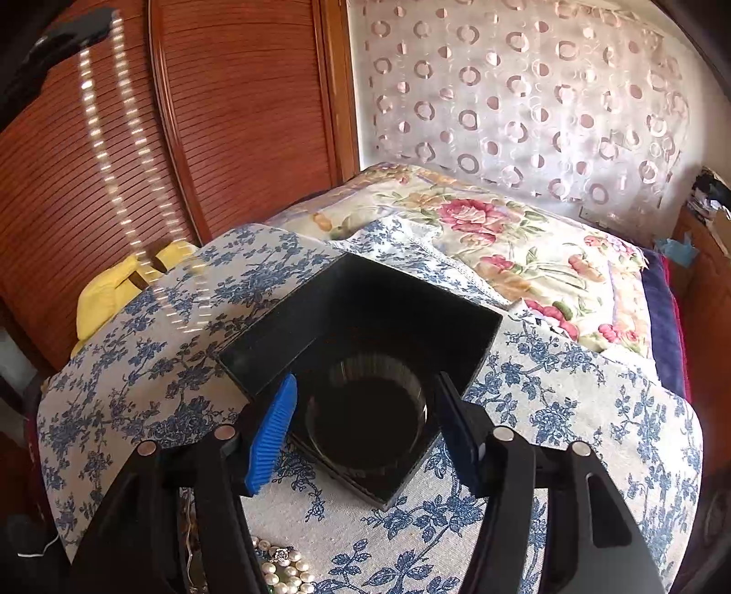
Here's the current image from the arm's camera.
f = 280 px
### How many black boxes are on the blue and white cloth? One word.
One

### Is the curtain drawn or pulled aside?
The curtain is drawn across.

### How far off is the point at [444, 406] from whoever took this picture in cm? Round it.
~10 centimeters

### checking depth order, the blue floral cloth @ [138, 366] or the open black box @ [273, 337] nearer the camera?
The open black box

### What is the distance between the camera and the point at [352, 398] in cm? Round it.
~19 centimeters

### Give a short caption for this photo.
Gripper over a patterned cloth in a bedroom

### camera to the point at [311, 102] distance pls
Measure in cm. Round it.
~93 centimeters

